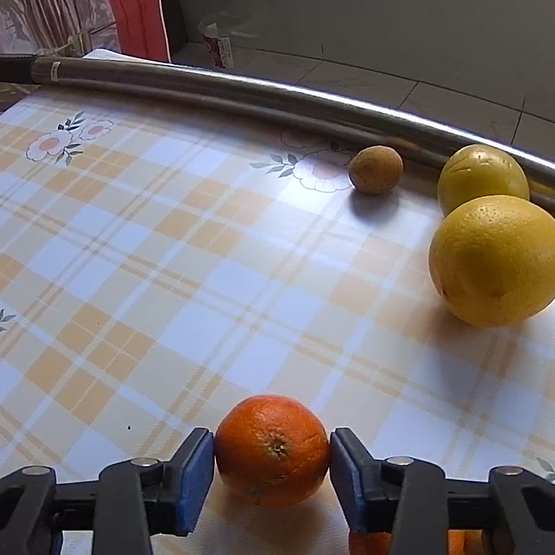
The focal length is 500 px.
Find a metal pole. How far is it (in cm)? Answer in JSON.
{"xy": [338, 104], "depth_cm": 27.9}
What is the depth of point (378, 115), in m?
0.268
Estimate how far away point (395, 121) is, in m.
0.264
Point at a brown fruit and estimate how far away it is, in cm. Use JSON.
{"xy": [376, 169], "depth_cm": 24.9}
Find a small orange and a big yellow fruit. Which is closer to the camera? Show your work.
Small orange: pixel (272, 450), depth ≈ 13.5 cm
Big yellow fruit: pixel (498, 261), depth ≈ 17.2 cm
Compare the depths: 13.5 < 17.2
Answer: small orange
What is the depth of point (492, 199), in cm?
18.3
